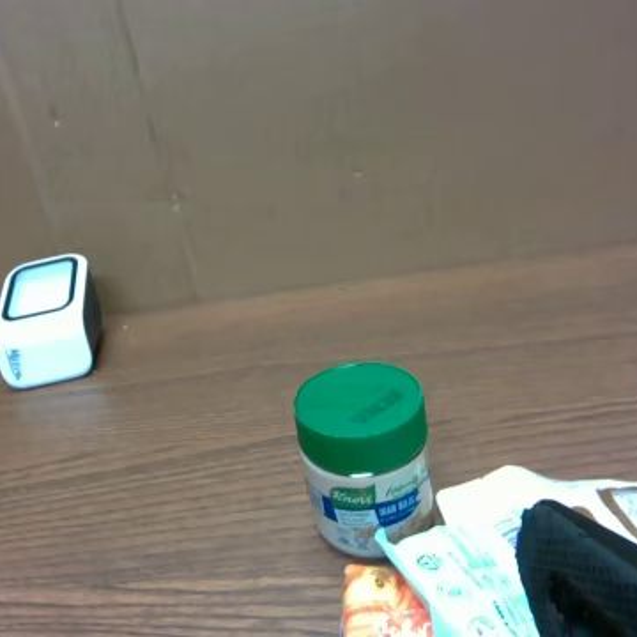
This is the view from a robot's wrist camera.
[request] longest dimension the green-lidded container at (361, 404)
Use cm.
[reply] Approximately 9.8 centimeters.
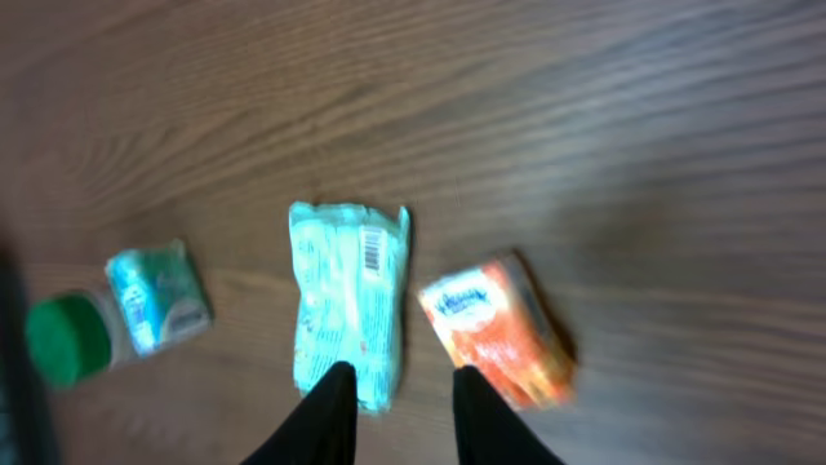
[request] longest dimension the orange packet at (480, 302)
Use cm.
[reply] Approximately 7.6 centimeters.
